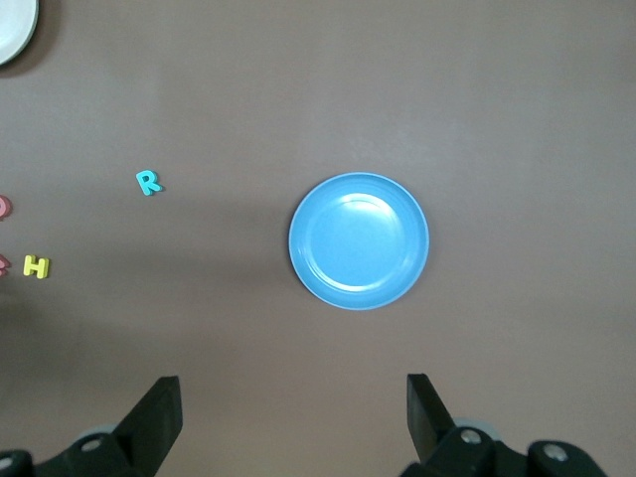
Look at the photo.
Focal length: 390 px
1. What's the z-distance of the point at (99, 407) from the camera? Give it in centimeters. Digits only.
60.8
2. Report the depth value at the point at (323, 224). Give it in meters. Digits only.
0.554
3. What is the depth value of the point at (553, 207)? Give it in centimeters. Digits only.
55.5
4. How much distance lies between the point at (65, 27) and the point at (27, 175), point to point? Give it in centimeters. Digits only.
21.6
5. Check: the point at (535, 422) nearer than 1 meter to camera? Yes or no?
Yes
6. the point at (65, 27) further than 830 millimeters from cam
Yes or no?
No
